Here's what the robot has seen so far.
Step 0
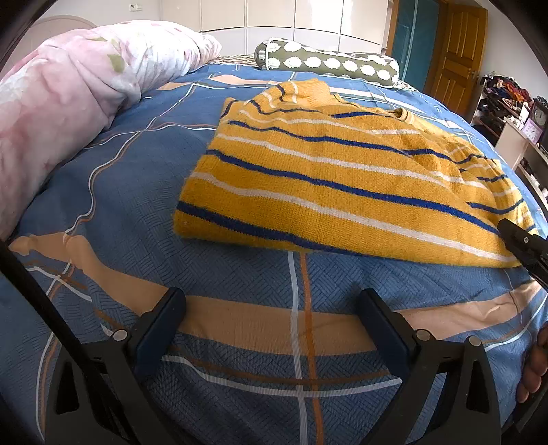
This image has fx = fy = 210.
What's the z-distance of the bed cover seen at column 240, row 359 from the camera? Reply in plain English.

3.2 inches or so.

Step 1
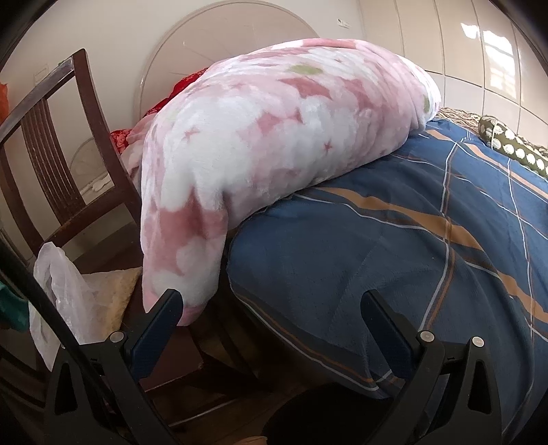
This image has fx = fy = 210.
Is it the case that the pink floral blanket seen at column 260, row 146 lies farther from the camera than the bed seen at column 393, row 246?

no

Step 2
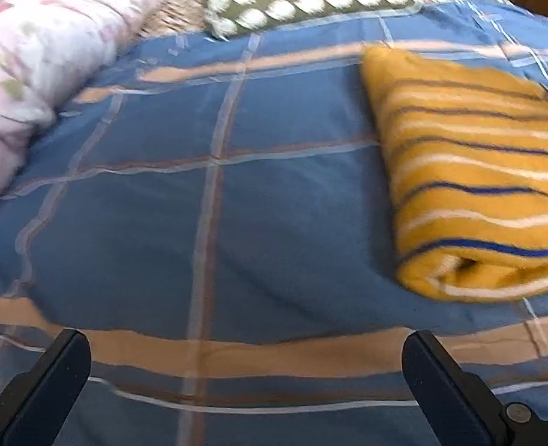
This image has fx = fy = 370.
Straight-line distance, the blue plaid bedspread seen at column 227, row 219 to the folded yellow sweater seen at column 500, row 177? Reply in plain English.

Roughly 8.1 inches.

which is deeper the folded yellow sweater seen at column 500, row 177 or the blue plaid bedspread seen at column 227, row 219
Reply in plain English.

It's the blue plaid bedspread.

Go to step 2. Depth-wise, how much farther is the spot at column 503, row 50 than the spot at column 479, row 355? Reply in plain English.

Close to 9.9 inches.

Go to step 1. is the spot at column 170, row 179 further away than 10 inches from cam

no

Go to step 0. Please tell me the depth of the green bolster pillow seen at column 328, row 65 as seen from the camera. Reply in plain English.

About 16.1 inches.

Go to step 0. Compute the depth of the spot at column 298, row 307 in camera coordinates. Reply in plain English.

That's 3.9 inches.

